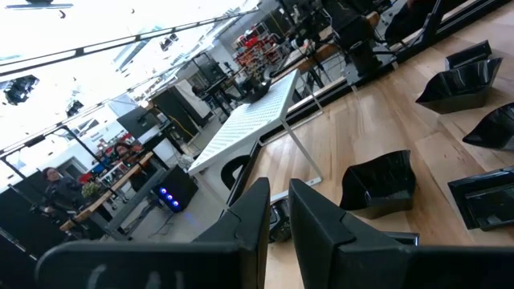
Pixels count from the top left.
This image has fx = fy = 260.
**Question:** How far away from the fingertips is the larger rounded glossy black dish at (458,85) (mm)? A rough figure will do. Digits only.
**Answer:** 418

